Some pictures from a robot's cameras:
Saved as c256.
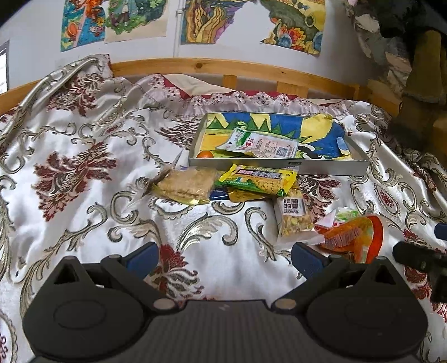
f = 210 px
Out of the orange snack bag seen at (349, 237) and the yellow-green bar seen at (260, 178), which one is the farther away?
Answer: the yellow-green bar
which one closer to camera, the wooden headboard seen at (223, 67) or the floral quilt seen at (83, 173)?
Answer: the floral quilt
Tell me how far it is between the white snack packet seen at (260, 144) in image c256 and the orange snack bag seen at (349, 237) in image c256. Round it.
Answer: 27 cm
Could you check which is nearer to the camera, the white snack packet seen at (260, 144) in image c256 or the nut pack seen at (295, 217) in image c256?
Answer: the nut pack
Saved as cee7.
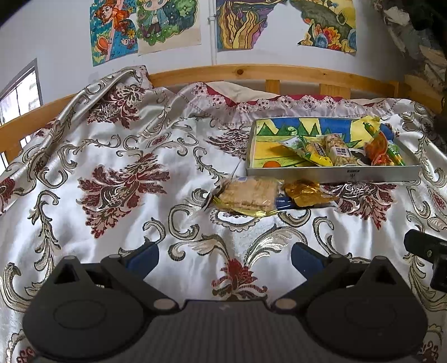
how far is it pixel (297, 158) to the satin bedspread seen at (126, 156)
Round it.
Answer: 35 cm
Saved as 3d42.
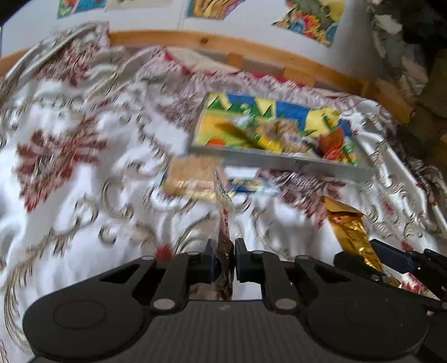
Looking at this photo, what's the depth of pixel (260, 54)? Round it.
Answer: 53 cm
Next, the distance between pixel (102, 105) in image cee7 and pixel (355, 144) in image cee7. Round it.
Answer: 63 cm
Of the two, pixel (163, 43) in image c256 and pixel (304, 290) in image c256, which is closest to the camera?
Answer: pixel (304, 290) in image c256
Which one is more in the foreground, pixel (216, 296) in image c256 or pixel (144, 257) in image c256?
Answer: pixel (144, 257) in image c256
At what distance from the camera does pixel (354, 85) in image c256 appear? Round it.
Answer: 61 cm
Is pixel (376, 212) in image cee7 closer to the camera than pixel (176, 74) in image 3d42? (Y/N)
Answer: Y
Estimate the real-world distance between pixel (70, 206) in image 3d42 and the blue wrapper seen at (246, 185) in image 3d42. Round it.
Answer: 22 cm
